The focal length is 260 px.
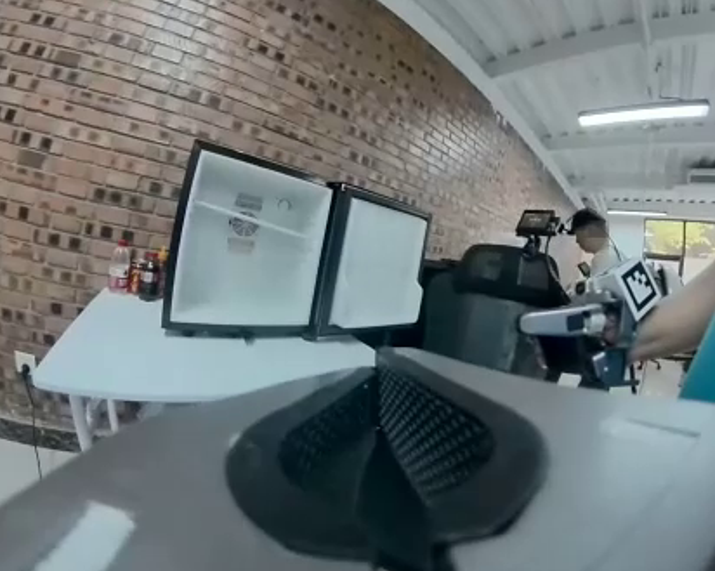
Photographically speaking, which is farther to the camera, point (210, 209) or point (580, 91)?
point (580, 91)

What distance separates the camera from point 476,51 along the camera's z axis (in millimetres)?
1574

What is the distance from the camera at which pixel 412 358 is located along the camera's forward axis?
109 millimetres

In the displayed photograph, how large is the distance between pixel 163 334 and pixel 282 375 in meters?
0.319

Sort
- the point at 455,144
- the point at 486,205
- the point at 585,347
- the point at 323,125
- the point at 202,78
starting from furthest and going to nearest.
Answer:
the point at 486,205
the point at 455,144
the point at 323,125
the point at 202,78
the point at 585,347

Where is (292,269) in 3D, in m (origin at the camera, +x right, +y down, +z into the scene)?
(-0.223, -0.050, 0.892)

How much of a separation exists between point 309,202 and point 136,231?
1.982 feet

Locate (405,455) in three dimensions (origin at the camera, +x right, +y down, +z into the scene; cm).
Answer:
(1.8, 6.9, 9.9)

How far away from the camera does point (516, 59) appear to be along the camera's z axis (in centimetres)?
148.3

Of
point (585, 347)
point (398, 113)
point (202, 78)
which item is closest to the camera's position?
point (585, 347)

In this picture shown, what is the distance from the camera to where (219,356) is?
0.582 meters

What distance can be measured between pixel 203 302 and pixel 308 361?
1.165 ft

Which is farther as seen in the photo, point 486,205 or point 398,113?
point 486,205

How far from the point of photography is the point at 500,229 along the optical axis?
2.152m

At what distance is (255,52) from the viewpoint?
73.9 centimetres

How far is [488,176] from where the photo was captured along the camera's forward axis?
187.6 centimetres

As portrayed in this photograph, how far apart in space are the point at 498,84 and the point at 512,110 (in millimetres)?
348

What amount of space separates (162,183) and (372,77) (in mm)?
1085

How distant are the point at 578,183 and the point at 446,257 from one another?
4.013 metres

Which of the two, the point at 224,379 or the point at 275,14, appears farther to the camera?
the point at 275,14

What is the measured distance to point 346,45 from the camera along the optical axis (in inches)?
36.46

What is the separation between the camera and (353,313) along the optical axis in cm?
79.8

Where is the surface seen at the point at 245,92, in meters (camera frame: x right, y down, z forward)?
(-0.441, -0.706, 0.778)
